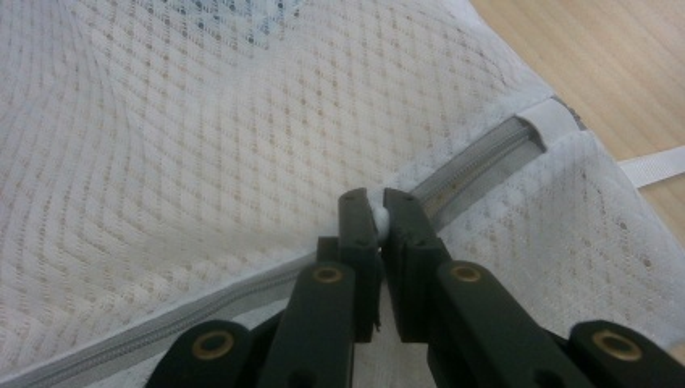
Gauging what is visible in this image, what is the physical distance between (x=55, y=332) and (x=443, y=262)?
0.11 m

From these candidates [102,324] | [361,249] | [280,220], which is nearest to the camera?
[361,249]

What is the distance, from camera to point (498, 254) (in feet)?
0.34

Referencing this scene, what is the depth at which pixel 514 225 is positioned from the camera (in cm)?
12.2

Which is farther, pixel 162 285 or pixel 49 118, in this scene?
pixel 49 118

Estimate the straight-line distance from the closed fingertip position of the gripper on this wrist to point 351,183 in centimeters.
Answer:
2.3

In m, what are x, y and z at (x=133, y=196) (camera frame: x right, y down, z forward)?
(-0.075, 0.001, 0.126)

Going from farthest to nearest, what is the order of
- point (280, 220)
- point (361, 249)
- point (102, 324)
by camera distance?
point (280, 220), point (102, 324), point (361, 249)

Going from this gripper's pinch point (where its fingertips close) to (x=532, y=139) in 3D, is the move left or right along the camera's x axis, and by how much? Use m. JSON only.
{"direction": "right", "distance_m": 0.062}

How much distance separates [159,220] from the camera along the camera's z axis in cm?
12.4

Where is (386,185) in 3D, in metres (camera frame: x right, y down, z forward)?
(0.016, -0.003, 0.123)

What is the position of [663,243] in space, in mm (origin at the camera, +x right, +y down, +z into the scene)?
(109, 17, 118)

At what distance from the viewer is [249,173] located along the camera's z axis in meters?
0.13

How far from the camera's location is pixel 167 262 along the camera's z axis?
12.3 cm

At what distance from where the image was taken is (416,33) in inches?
5.74

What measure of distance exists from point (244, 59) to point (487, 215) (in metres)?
0.11

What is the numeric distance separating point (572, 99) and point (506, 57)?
33 mm

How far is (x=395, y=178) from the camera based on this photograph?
0.417 ft

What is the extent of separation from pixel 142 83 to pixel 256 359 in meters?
0.12

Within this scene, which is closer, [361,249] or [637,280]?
[361,249]

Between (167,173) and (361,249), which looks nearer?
(361,249)

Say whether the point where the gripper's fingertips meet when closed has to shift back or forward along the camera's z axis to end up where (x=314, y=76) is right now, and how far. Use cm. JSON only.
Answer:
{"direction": "forward", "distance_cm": 2.9}

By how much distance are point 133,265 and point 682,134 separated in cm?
21.6

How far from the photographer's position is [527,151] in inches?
5.10

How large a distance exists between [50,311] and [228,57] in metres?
0.10

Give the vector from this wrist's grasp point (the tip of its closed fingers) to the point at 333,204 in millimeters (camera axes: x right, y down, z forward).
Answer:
(-12, -3, 13)

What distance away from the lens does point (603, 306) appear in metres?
0.10
